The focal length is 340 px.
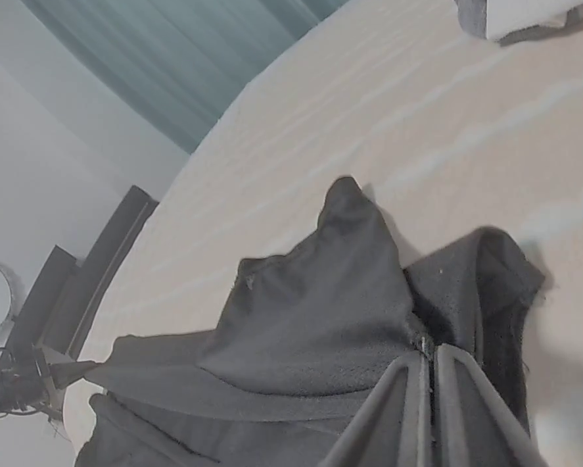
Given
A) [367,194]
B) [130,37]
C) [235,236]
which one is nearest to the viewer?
[367,194]

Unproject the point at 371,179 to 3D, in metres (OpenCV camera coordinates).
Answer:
(0.057, -0.038, 0.241)

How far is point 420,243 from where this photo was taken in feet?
0.553

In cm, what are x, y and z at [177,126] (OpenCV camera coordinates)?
(-87.8, -74.8, 254.2)

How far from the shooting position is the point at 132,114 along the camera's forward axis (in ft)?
8.265

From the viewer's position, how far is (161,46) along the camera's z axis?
1.933m

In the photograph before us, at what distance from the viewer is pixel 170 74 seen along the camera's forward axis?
6.913 feet

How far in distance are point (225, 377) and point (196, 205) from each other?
546mm

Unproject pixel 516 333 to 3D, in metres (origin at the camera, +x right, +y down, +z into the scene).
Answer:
(0.074, 0.038, 0.100)

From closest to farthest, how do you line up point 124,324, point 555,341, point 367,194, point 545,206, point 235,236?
point 555,341 → point 545,206 → point 367,194 → point 235,236 → point 124,324

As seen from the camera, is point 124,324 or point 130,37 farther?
point 130,37

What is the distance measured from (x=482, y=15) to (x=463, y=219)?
0.610 feet

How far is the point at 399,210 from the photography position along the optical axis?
0.645 ft

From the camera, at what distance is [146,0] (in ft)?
5.564

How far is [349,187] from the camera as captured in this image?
23.3cm

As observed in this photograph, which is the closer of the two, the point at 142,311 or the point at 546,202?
the point at 546,202

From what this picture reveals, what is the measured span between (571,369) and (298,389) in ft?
0.409

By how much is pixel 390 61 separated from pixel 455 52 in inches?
4.85

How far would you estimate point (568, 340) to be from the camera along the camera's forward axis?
0.088 meters

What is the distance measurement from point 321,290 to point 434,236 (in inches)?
2.77

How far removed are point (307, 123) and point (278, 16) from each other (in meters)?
1.367

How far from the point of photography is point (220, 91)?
2.090 m
